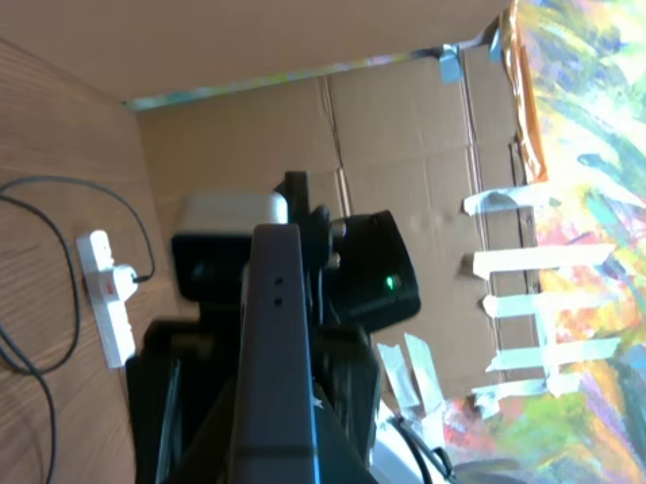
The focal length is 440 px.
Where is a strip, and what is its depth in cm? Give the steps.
Pixel: (512, 358)
Endpoints: (492, 361), (615, 347)
Size in pixels = √((615 − 492)² + (361 − 347)²) = 124 px
True size ≈ 30.5 cm
Depth = focal length × true size / size in pixels = 440 × 30.5 / 124 = 108.2 cm
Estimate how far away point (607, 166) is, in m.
0.999
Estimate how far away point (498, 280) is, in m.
1.026
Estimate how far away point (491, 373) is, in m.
1.056
